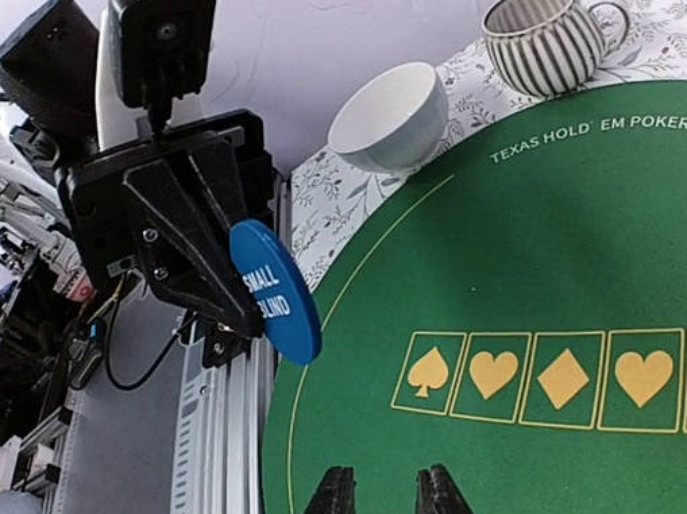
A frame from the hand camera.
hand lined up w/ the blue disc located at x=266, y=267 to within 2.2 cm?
No
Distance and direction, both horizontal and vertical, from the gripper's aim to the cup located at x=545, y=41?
13 cm to the right, 10 cm up
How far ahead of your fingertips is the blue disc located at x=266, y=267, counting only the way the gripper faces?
5 cm
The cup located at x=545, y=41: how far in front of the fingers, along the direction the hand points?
28 cm
